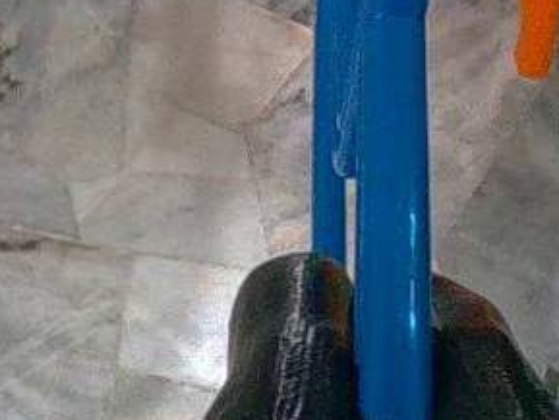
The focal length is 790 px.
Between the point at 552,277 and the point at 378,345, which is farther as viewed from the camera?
the point at 552,277

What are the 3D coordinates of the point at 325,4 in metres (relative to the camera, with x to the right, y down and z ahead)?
(0.008, -0.033, 0.129)

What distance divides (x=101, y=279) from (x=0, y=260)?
13.4 centimetres

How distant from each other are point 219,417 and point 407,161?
0.030 metres

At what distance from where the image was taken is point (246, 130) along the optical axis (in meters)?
1.044

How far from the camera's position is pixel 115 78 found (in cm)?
111.4

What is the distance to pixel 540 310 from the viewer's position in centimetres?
87.5

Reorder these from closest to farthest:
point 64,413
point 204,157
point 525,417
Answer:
point 525,417 < point 64,413 < point 204,157

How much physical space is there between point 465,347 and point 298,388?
0.017 meters

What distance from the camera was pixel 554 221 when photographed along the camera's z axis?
3.063ft

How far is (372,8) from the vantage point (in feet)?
0.270

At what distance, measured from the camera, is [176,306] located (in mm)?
923

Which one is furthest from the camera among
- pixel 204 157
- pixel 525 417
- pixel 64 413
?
pixel 204 157

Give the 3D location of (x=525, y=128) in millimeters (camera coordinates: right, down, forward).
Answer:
(317, -104, 1007)

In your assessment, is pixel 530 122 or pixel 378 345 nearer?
pixel 378 345

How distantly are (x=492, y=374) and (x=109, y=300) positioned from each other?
90.1cm

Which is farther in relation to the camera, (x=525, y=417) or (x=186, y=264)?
(x=186, y=264)

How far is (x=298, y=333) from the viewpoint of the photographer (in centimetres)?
6.9

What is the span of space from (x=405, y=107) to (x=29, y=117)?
42.59 inches

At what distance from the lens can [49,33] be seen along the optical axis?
1.172m

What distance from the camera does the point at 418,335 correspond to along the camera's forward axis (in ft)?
0.225

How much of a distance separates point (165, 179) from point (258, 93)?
17.5 centimetres

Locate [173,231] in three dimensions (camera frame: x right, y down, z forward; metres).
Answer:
(-0.131, 0.028, 0.976)
